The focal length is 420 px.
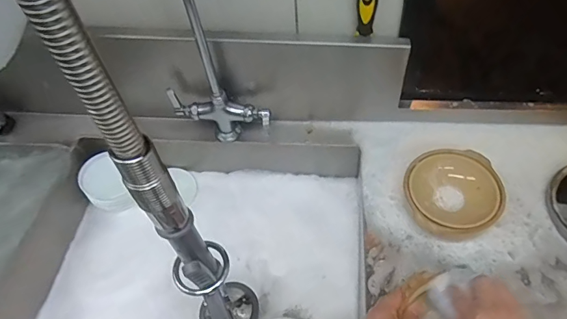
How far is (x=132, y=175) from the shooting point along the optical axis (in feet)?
0.871

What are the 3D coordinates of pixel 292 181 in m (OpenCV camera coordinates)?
(0.023, 0.046, 0.873)

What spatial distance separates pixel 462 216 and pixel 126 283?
1.969 ft

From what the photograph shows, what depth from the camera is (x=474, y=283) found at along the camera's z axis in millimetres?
534

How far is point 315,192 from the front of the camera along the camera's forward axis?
0.851m

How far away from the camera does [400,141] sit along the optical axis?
78.5 cm

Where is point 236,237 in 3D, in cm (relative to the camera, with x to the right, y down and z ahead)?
(-8.7, 15.1, 82.4)

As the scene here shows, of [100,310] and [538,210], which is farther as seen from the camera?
[100,310]

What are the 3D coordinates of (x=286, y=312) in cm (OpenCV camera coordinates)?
(0.8, 26.6, 73.2)

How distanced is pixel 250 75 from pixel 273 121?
0.333 ft

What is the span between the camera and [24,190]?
2.561 ft

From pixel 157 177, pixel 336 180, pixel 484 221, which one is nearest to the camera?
pixel 157 177

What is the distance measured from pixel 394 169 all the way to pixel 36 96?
693mm

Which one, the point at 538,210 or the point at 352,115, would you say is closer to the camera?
the point at 538,210

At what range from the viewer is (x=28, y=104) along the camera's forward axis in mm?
902

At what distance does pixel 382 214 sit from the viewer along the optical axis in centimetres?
70.8

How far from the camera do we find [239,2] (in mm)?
679

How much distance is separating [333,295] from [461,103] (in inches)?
17.24

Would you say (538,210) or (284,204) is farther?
(284,204)

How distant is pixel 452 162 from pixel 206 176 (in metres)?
0.495

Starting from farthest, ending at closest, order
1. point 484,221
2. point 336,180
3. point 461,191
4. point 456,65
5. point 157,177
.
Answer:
point 336,180 > point 456,65 > point 461,191 > point 484,221 > point 157,177

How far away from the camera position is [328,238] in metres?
0.794
